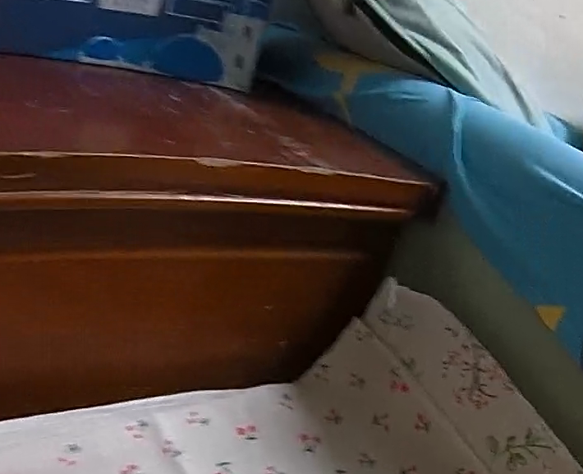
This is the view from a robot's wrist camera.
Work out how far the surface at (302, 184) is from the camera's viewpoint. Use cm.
Approximately 35.1 centimetres.
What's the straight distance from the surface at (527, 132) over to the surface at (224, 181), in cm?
roughly 20.5 centimetres
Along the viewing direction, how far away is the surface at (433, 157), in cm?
41.7 centimetres.
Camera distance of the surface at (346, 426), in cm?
That's 40.9 centimetres.
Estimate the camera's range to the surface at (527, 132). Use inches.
15.1 inches or so.
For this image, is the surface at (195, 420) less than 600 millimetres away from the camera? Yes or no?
yes
